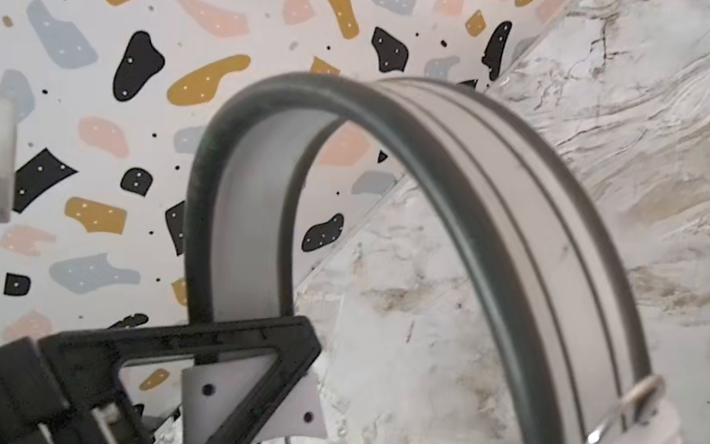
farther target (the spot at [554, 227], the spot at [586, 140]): The spot at [586, 140]
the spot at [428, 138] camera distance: 10.3 centimeters
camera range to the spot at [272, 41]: 52.8 centimeters
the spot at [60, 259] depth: 54.4 centimeters
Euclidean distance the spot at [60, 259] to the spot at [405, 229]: 26.8 centimeters
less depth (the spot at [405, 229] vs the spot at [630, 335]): The spot at [630, 335]
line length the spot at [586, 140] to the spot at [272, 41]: 26.7 centimeters
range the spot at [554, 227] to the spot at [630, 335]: 2.5 centimeters
